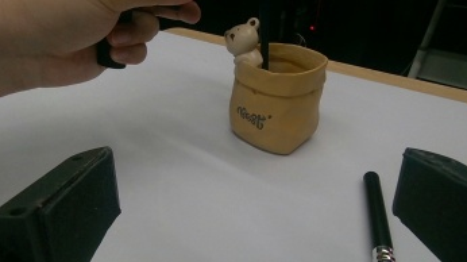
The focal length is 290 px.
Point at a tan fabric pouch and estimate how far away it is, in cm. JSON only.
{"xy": [277, 93], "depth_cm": 22.8}
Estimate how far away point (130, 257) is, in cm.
18.5
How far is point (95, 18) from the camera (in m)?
0.185
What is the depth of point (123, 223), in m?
0.206
